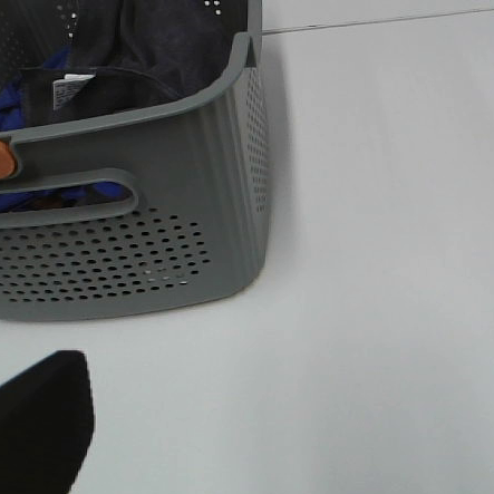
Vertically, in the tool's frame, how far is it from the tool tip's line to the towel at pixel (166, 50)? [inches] Up by 2.3 in.
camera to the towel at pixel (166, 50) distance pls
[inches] About 19.5 in.
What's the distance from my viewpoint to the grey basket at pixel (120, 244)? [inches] About 14.1 in.
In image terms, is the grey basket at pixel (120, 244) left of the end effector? Yep.
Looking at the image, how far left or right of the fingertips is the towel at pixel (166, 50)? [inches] Left by 4.8 in.
